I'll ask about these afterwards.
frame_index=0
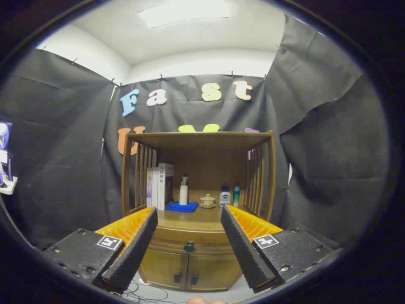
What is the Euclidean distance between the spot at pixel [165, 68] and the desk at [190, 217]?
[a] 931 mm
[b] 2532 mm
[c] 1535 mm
[b] 2532 mm
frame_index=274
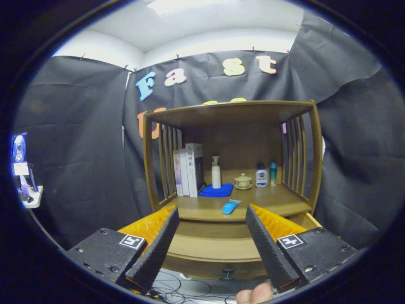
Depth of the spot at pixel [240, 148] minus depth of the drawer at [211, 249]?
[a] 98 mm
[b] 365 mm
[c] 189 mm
[b] 365 mm
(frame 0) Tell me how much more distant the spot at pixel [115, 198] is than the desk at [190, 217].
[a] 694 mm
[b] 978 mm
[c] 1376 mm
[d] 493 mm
[d] 493 mm
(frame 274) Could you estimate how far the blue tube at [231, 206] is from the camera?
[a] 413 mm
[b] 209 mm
[a] 413 mm
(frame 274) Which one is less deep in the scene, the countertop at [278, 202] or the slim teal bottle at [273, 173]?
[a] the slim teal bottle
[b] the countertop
[b] the countertop
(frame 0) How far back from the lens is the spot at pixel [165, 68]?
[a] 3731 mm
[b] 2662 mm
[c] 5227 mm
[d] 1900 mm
[d] 1900 mm
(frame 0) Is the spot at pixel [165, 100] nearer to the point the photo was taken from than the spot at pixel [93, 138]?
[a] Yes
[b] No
[b] No
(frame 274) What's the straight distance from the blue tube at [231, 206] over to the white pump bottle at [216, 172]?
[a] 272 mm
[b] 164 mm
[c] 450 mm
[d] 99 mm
[a] 272 mm
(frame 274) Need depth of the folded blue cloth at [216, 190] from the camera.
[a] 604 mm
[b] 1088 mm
[a] 604 mm
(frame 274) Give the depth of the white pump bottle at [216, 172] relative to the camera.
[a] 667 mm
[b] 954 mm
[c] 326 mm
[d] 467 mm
[a] 667 mm
